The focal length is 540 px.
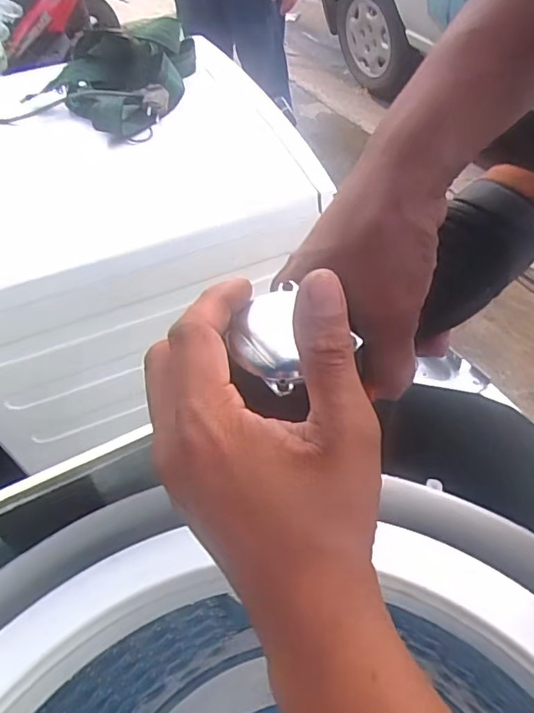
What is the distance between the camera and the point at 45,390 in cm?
73.5

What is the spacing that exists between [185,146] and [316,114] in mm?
1864

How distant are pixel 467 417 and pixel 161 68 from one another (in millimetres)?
755

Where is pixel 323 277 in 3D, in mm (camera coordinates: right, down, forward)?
(22, -30, 203)

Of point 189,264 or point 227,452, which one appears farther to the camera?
point 189,264

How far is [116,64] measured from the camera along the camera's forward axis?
2.846ft

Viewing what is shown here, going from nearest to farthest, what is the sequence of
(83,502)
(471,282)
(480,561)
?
(471,282) → (480,561) → (83,502)

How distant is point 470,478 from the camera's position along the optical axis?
0.404m

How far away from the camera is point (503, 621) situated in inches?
13.66

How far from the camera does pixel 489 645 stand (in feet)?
1.135

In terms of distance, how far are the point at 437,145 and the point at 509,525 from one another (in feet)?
0.902

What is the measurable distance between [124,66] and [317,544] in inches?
35.49

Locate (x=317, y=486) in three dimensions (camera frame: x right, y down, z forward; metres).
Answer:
(0.019, 0.047, 0.199)

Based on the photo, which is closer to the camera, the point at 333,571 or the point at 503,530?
the point at 333,571

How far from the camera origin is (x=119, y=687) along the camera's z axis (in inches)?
23.25

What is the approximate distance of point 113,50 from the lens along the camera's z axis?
0.854 metres

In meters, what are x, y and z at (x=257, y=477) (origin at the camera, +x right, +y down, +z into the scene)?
(-0.003, 0.044, 0.200)

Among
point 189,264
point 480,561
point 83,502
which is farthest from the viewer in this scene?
point 189,264

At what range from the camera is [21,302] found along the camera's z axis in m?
0.624

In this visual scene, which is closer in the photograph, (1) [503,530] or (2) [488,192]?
(2) [488,192]

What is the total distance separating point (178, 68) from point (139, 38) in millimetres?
74

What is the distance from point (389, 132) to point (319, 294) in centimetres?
9.1

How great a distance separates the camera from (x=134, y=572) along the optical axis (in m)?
0.391
